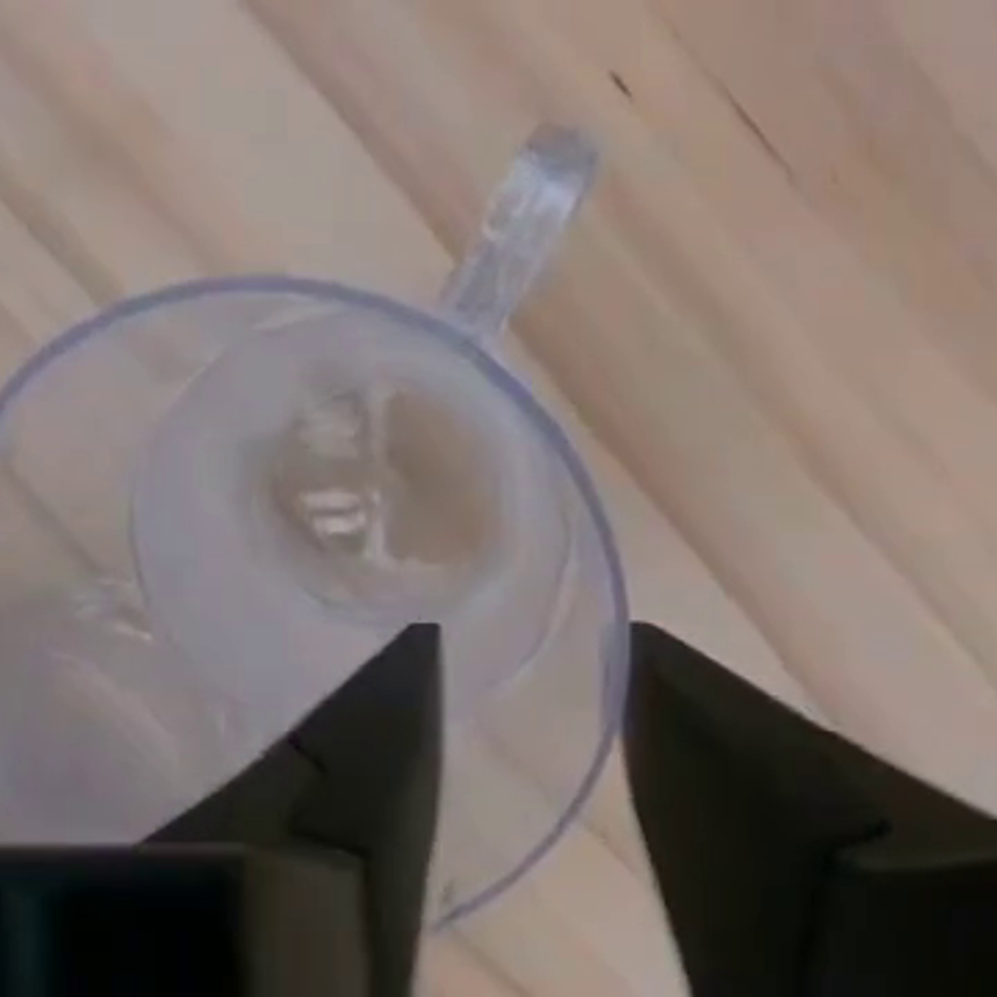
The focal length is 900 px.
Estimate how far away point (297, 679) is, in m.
0.182
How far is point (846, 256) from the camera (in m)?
0.161
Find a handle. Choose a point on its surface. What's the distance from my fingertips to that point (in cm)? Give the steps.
Where the fingertips would meet: pixel (544, 658), depth: about 10.9 cm
Handle: pixel (522, 206), depth: about 16.2 cm
Ahead = object depth - fingertip depth = 16.2 - 10.9 = 5.3 cm
Right of the fingertips: about 0.1 cm
Down from the fingertips: about -7.3 cm
Total distance = sqrt(ahead^2 + right^2 + down^2) = sqrt(5.3^2 + 0.1^2 + (-7.3)^2) = 9.0 cm
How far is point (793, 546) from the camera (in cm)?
17.2
